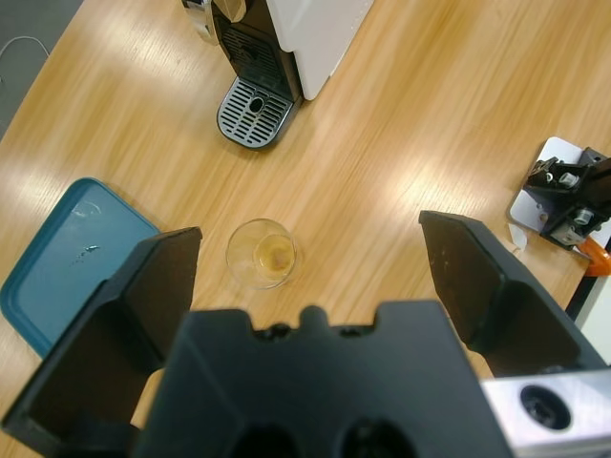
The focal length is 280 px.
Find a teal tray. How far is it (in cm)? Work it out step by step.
Pixel: (67, 262)
Edge pixels: (10, 323), (122, 200)
Apparent size = sqrt((122 - 10)^2 + (323 - 200)^2) = 166 px
Real size ≈ 24.0 cm
Distance = focal length * real size / apparent size = 280 * 24.0 / 166 = 40.5 cm
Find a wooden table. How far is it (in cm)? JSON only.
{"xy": [383, 161], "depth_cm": 35.5}
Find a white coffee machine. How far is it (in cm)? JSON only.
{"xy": [315, 33], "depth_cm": 28.3}
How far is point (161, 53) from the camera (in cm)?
40.3
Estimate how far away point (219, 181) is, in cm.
37.8
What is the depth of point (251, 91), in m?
0.355
